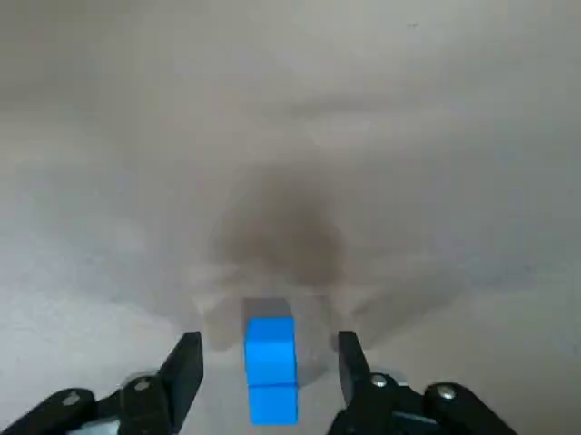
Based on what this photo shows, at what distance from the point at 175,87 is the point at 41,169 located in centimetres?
6.5

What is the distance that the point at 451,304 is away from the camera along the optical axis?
153mm

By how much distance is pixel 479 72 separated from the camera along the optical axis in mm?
131

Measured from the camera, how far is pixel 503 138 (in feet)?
0.448

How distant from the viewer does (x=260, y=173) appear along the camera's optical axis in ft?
0.461

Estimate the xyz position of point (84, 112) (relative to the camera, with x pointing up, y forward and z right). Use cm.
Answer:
(4.1, 13.5, -8.0)

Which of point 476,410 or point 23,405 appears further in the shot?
point 23,405

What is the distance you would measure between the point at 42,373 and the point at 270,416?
0.109m

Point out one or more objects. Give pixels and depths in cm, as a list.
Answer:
- blue cube (270, 372): 13.8 cm

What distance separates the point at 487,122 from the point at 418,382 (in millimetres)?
118

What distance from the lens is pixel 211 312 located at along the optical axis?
0.154m

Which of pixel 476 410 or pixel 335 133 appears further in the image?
pixel 335 133

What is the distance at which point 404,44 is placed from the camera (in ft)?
0.423

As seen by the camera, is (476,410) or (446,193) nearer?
(476,410)

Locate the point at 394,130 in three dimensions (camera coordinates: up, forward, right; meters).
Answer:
(0.035, 0.136, 0.040)

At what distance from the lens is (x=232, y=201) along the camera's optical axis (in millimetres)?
143

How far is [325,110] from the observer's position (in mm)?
135

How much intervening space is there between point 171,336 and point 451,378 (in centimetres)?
13.0
